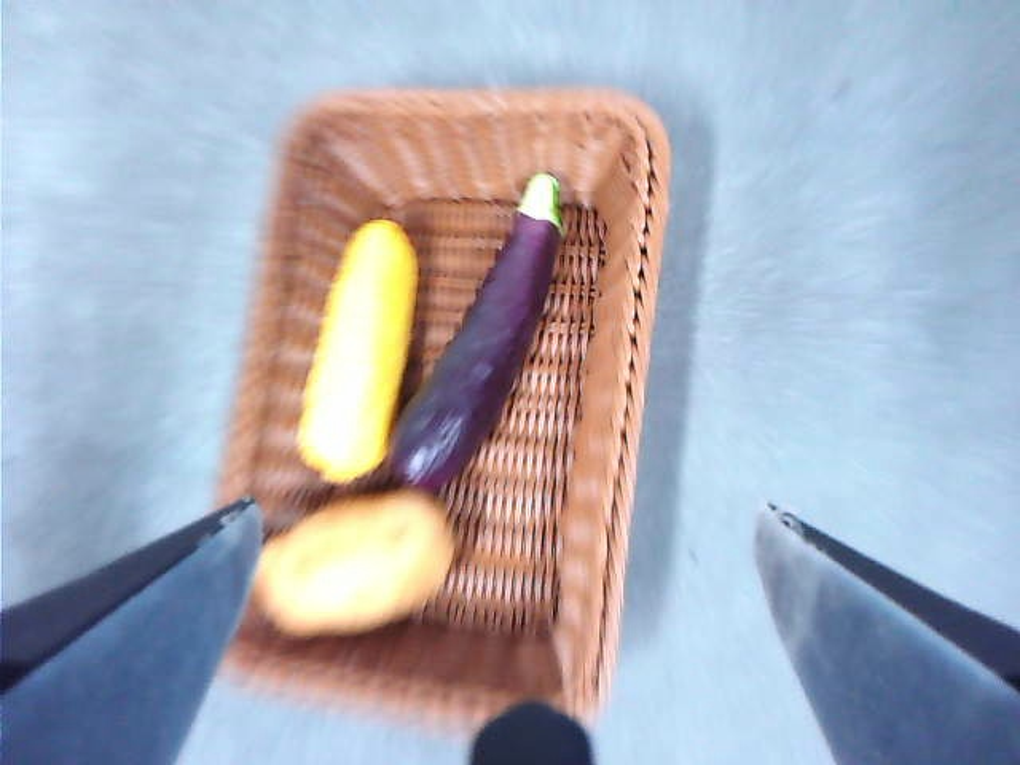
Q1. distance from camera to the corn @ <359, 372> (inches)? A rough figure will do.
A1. Roughly 14 in from the viewpoint.

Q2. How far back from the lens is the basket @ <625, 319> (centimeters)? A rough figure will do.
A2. Its depth is about 31 cm.

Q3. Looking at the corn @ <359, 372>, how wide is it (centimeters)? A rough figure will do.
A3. I'd say 4 cm.

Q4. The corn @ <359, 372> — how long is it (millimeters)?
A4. Best guess, 133 mm.

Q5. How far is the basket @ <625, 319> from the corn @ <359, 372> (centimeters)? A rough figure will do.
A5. approx 13 cm

